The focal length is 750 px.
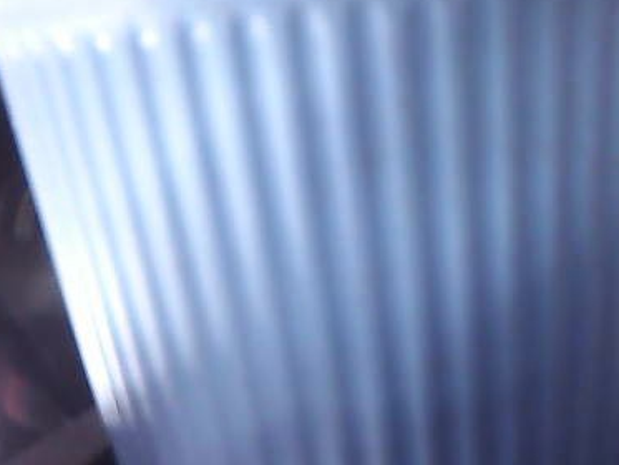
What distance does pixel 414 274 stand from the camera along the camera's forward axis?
64mm

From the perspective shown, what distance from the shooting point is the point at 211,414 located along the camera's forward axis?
0.241 feet

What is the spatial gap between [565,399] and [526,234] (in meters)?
0.018

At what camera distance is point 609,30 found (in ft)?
0.196

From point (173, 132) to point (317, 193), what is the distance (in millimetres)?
13

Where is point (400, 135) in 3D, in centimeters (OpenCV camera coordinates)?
(0.7, -0.8, 6.0)

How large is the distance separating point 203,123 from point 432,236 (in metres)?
0.021

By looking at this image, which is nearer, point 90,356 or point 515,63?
point 515,63

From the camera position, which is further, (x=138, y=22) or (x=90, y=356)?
(x=90, y=356)

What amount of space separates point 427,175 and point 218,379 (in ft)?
0.090

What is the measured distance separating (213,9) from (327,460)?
0.042 meters

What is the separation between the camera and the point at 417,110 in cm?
5.9

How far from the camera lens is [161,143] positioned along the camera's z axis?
6.4 centimetres

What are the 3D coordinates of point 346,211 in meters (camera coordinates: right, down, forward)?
(0.003, -0.002, 0.063)

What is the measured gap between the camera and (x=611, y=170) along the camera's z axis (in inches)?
2.54

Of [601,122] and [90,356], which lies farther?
[90,356]

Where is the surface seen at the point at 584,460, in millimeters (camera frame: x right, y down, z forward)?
(28, 23, 75)

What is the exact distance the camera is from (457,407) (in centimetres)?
6.9

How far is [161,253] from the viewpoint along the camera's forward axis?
68 millimetres

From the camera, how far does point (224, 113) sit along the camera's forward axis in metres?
0.061
